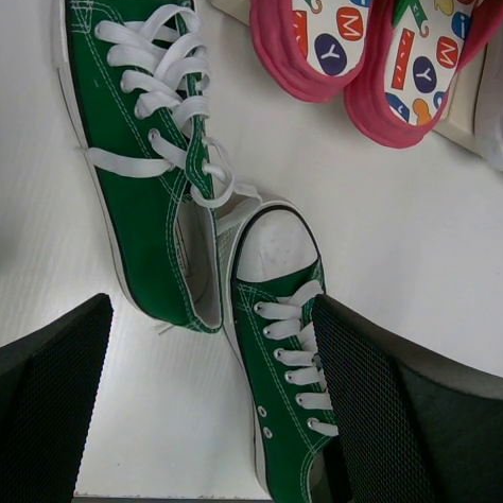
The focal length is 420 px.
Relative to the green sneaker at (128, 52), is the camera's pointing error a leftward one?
no
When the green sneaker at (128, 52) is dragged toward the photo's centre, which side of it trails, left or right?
left
